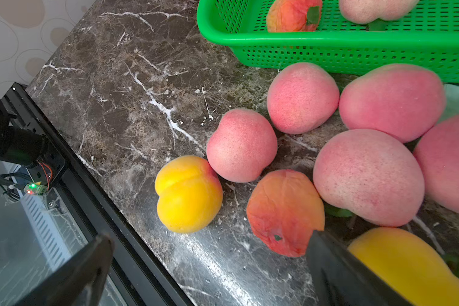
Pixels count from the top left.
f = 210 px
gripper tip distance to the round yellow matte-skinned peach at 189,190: 13 cm
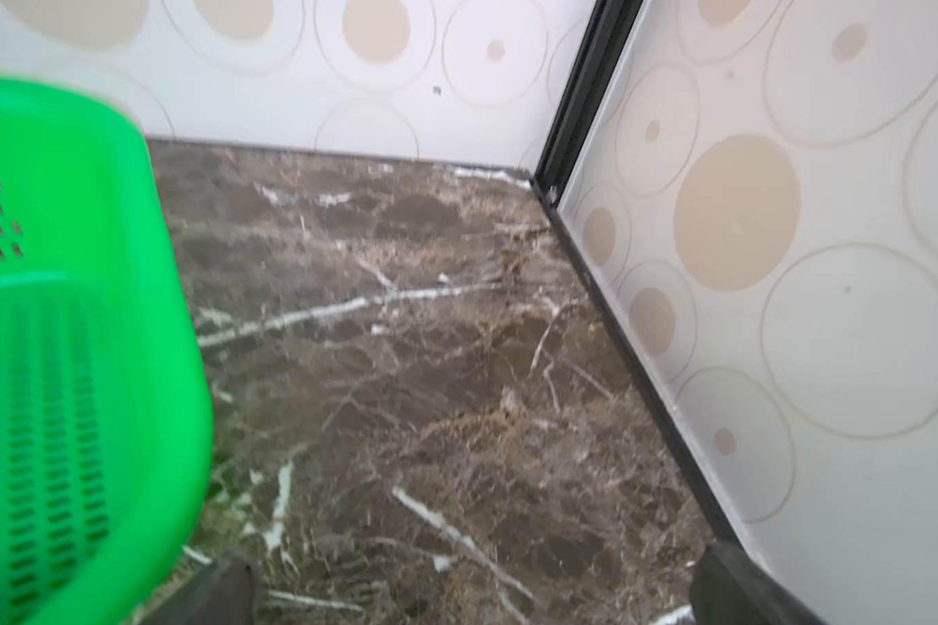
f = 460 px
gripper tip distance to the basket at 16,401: 25 cm
